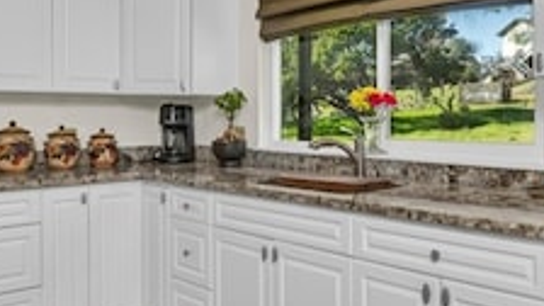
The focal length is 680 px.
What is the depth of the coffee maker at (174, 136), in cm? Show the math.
Edge pixels: (176, 102), (176, 163)
Real span ≈ 37.1 cm
Span in the image = 163 - 102 = 61 px
Distance = focal length * real span / span in the image = 680 * 37.1 / 61 = 413.6 cm
